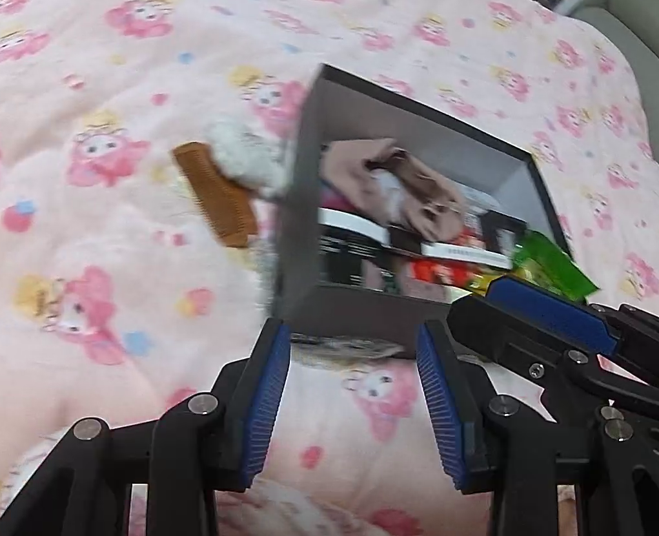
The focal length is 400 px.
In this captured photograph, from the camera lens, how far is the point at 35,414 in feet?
0.618

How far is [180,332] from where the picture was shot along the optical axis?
26.9cm

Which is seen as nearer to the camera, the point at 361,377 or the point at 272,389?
the point at 272,389

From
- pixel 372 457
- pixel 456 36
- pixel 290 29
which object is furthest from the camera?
pixel 456 36

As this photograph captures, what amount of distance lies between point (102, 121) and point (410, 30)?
2.011 ft

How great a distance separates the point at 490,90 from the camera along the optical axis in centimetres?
68.1

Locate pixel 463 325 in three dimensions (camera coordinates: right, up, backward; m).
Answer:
(0.047, -0.021, -0.134)

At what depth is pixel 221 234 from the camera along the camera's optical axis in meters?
0.329

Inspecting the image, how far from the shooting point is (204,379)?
260 mm

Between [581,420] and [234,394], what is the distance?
8.5 centimetres

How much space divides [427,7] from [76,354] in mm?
858

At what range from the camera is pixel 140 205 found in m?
0.308

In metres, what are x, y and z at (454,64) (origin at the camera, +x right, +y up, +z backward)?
(0.247, 0.400, -0.685)

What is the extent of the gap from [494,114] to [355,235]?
0.489 meters

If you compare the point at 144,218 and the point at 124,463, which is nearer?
the point at 124,463

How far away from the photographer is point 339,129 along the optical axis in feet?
1.341

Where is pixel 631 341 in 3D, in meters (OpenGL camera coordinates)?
(0.120, -0.033, -0.124)

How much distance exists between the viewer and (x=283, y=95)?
0.433 m

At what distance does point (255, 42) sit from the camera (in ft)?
1.434

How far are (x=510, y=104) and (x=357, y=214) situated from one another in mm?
535

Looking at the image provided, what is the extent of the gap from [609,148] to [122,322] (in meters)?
0.916

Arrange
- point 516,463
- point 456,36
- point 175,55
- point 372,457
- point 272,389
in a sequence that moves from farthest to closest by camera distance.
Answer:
point 456,36
point 175,55
point 372,457
point 272,389
point 516,463

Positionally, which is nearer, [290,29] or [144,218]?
[144,218]
